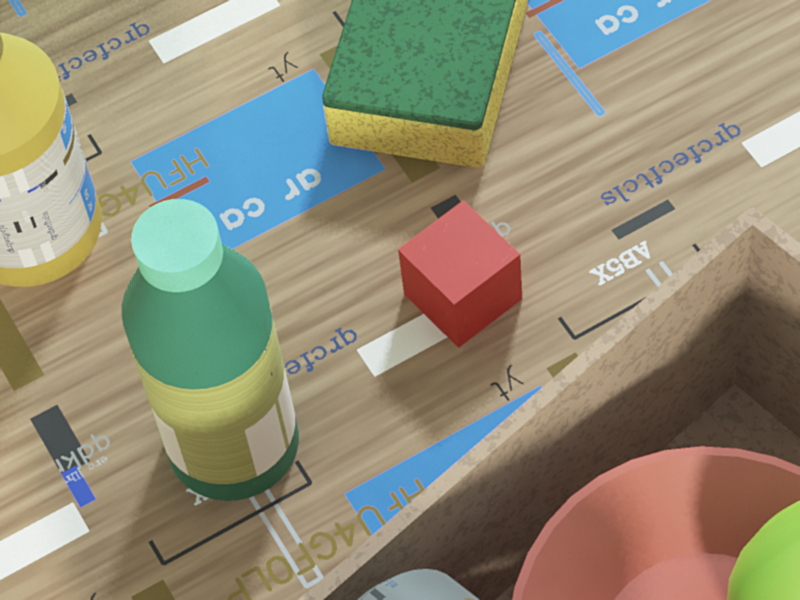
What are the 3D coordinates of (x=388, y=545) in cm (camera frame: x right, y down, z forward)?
(-0.4, 8.2, 76.9)

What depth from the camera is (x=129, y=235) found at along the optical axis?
0.983 m

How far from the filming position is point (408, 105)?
0.965 m

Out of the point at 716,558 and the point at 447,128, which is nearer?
the point at 716,558

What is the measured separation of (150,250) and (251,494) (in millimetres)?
153

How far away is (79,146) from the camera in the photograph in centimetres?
94.6

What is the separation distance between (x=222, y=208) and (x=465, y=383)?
13.6cm

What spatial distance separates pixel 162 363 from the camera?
32.46 inches

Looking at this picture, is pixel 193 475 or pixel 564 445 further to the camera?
pixel 193 475

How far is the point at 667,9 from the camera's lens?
1.025m

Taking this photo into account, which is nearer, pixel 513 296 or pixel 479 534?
pixel 479 534

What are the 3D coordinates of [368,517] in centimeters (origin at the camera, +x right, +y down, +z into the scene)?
(-1.2, 8.5, 90.6)

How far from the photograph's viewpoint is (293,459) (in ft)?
3.019

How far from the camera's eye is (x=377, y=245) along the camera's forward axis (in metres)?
0.971

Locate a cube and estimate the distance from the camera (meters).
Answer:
[461,273], 0.920 meters

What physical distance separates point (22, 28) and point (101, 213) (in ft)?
0.365

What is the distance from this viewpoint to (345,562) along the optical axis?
76.5cm

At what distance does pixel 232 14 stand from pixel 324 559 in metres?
0.274
